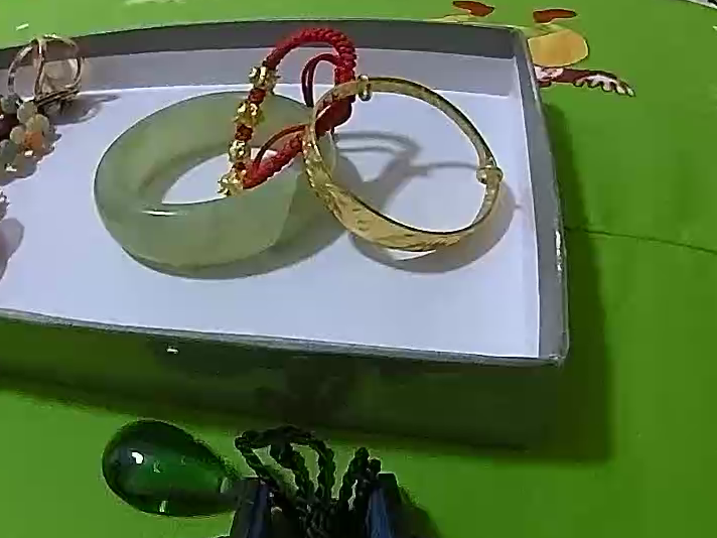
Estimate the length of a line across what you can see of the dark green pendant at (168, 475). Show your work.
True span ~ 1.9 cm
Edge pixels: (162, 513), (177, 428)
Span in the image = sqrt((177 - 162)**2 + (513 - 428)**2) = 86 px
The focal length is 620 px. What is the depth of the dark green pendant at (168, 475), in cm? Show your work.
Depth = focal length * true span / span in the image = 620 * 1.9 / 86 = 13.7 cm
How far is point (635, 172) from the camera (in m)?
0.205
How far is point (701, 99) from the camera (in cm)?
24.6
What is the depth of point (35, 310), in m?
0.176
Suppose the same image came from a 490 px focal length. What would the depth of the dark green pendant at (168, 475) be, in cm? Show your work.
Depth = focal length * true span / span in the image = 490 * 1.9 / 86 = 10.8 cm
